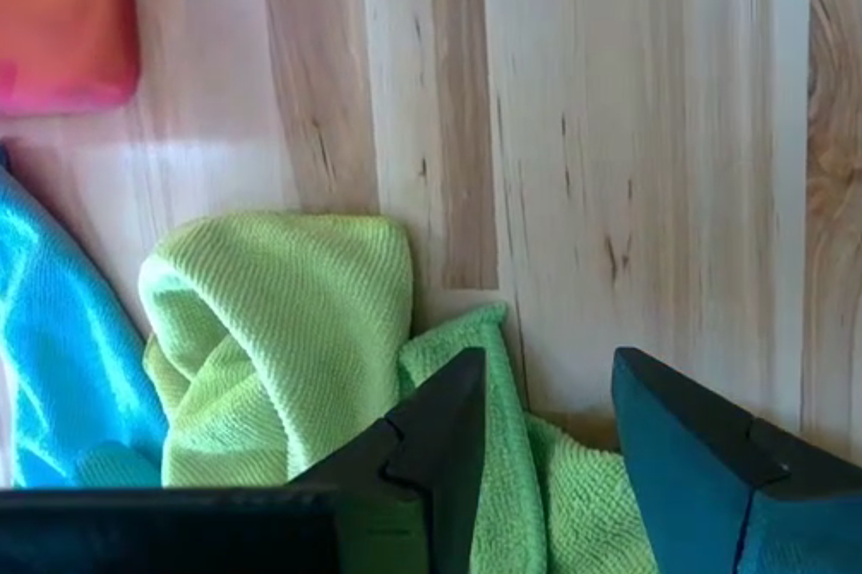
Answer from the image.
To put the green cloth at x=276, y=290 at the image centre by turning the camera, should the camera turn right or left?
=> left
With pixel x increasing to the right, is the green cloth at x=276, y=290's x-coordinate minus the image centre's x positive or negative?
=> negative
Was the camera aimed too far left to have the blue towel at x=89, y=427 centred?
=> no
